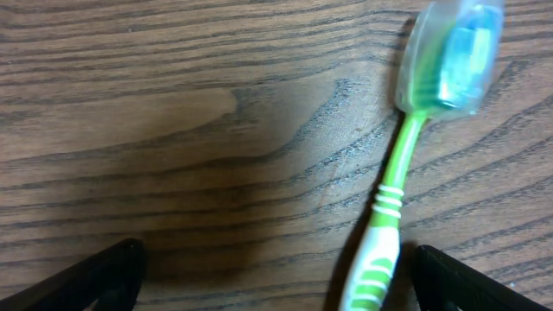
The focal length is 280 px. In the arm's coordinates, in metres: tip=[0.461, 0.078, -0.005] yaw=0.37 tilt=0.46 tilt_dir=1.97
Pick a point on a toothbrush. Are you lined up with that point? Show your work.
Toothbrush: pixel (444, 79)
Where the gripper would land: (274, 250)
Offset right in the picture ~ 0.053 m
Offset up in the picture ~ 0.059 m
Picture right, in the arm's axes = (cos(yaw), sin(yaw)) = (cos(0.37), sin(0.37)) = (0.932, 0.362)
Picture up, in the arm's axes = (-sin(yaw), cos(yaw)) = (-0.362, 0.932)
Move = offset right * picture right + offset up * picture up = 0.053 * (0.932, 0.362) + 0.059 * (-0.362, 0.932) = (0.028, 0.074) m
Goal = tip + move = (0.461, 0.078) + (0.028, 0.074) = (0.489, 0.152) m
Length of the move = sqrt(0.028**2 + 0.074**2) = 0.079 m
Lined up (within 0.02 m)? 0.079 >= 0.02, so no
